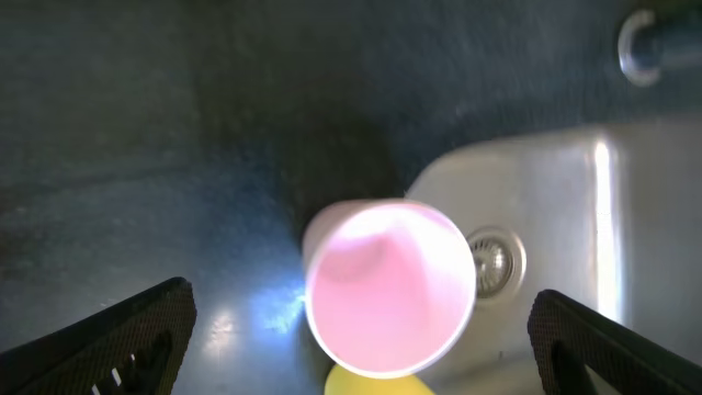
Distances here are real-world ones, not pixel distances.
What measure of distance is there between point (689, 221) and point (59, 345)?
1.550ft

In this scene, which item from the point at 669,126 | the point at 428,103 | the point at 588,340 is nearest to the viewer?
the point at 588,340

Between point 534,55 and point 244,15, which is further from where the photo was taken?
point 534,55

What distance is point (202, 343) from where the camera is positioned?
0.681 ft

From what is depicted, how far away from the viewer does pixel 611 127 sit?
29.4 centimetres

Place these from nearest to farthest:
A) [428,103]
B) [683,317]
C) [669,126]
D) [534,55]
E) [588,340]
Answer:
[588,340] → [428,103] → [534,55] → [669,126] → [683,317]

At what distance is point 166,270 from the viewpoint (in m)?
0.198

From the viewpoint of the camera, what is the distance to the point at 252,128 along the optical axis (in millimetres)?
205

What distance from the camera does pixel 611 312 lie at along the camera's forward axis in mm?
316

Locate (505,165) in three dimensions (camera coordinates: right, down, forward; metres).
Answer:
(0.121, -0.025, 0.264)

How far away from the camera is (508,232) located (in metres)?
0.271

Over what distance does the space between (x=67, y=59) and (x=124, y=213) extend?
0.080 meters

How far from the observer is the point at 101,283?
18.9 centimetres

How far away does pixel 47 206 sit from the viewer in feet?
0.584

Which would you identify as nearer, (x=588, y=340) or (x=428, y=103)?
(x=588, y=340)

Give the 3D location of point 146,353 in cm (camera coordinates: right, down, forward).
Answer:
(-4.3, 3.4, 7.7)

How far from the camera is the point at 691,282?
1.150 feet

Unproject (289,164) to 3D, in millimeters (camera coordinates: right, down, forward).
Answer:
(-32, -21, 213)

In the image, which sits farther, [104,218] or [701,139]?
[701,139]

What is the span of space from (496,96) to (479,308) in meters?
0.158

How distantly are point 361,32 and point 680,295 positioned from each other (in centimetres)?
39.9

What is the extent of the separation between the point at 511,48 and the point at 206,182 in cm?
22.7
